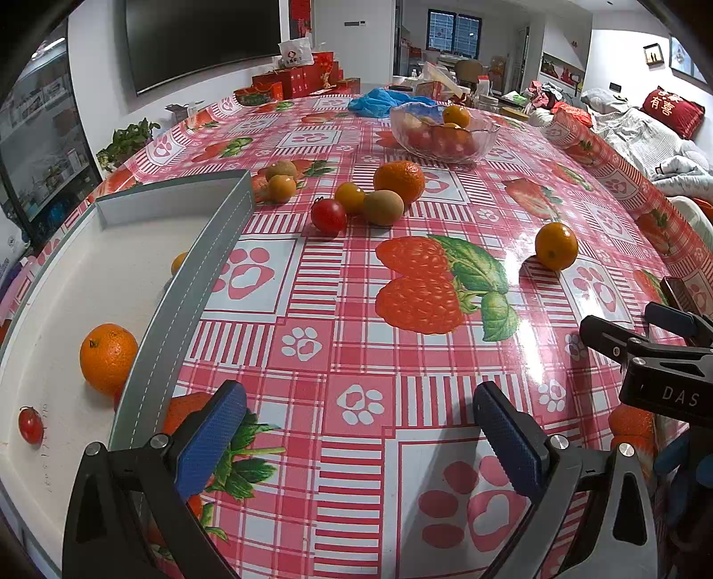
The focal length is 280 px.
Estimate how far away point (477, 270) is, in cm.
16.2
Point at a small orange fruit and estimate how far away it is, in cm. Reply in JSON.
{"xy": [555, 242], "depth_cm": 14.7}
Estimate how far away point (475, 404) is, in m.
0.11
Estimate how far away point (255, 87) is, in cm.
140.9
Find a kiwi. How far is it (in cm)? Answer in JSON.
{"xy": [382, 209], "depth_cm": 17.4}
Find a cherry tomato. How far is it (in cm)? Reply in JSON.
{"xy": [328, 214], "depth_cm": 16.9}
